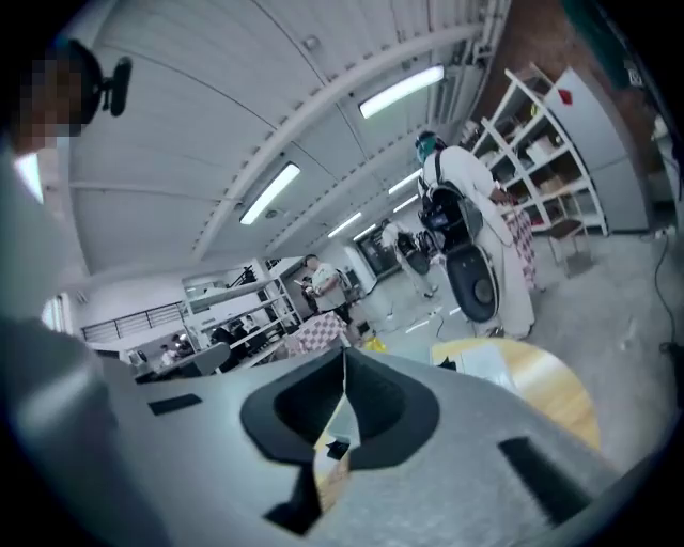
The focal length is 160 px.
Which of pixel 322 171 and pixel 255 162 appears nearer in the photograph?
pixel 255 162

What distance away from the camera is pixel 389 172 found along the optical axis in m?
3.750

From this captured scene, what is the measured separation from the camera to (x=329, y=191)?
3409 millimetres

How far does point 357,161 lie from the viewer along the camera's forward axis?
2.870 metres

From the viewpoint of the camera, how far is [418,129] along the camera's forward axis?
2.534m

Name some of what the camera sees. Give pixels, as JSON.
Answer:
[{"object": "table", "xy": [545, 390]}]

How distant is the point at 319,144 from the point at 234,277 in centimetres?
503.3

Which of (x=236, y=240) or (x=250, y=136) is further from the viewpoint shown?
(x=236, y=240)

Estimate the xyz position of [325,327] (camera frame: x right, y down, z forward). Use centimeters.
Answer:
(-23.3, 75.7, 202.2)

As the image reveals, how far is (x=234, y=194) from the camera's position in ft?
5.847

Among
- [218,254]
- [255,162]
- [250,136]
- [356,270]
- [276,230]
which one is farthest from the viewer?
[356,270]

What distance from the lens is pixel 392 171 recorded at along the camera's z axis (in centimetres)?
376.4

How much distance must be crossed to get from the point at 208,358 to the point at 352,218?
491.6 centimetres

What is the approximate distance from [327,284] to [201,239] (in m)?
2.344

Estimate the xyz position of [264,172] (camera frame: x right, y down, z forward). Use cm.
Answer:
(-113.8, -141.3, 196.1)

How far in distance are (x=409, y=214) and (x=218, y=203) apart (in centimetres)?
493.9

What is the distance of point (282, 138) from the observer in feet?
4.680

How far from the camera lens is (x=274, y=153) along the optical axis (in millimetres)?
1549
